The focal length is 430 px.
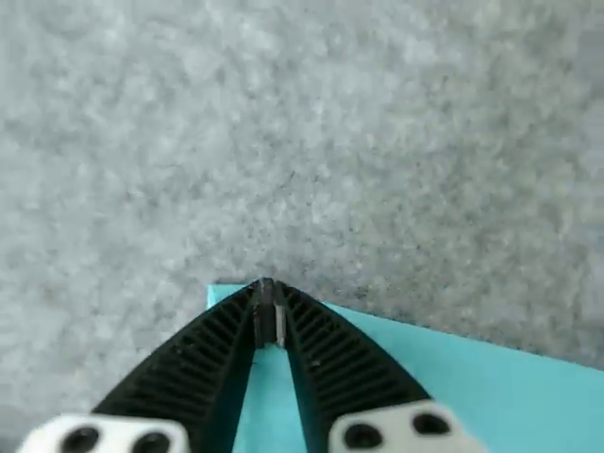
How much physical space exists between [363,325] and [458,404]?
3.8 centimetres

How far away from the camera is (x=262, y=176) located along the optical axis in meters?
0.116

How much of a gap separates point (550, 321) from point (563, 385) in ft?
0.065

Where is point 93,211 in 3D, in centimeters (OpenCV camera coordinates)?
(-5.3, -0.2, 11.6)

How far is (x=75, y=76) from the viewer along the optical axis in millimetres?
110

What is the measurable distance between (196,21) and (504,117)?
0.278 feet

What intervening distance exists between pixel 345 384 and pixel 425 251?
5.1cm

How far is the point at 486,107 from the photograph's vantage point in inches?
4.55

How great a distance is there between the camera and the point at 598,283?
126mm

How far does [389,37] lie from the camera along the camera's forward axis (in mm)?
111

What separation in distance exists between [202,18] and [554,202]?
0.107 m

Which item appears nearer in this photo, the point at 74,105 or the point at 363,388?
the point at 363,388

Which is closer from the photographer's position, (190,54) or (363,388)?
(363,388)

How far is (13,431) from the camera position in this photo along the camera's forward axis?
0.127 metres

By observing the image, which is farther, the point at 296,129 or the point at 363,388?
the point at 296,129

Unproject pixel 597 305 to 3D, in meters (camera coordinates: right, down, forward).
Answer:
(0.091, 0.025, 0.127)

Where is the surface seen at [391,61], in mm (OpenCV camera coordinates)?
(26, -41, 112)

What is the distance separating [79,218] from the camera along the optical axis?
0.116 meters

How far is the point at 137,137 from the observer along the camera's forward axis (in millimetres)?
113

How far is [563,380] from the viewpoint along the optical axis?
5.02 inches

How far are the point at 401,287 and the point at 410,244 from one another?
0.013m
